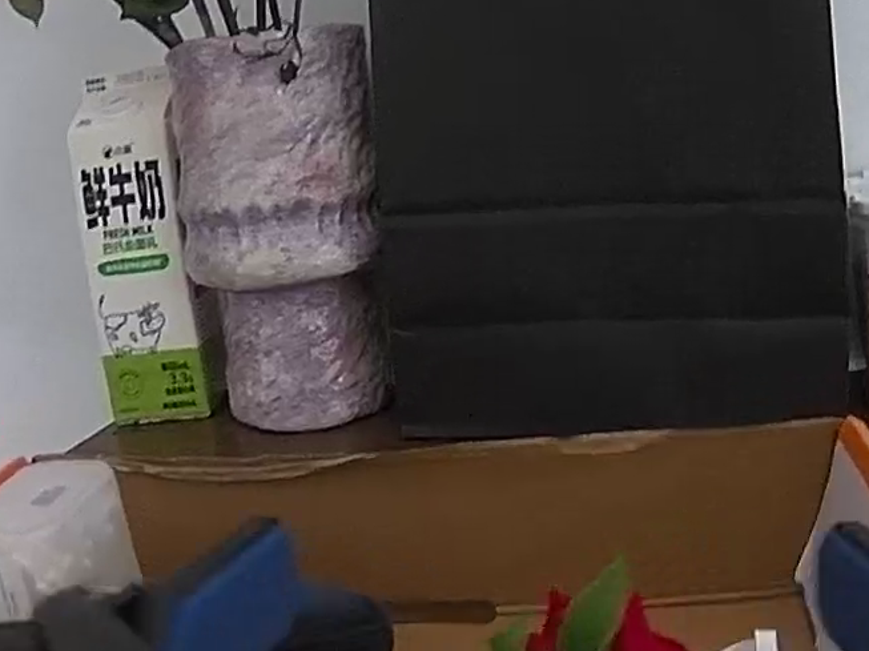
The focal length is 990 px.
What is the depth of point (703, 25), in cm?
49.8
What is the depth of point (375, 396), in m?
0.62
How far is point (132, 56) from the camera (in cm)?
68.3
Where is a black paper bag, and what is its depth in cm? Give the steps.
Pixel: (606, 139)
Edge pixels: (373, 74), (832, 50)
Span in pixels = sqrt((832 - 373)^2 + (74 - 50)^2) = 460 px
Real span: about 24.9 cm
Depth = focal length * real span / span in pixels = 990 * 24.9 / 460 = 53.6 cm
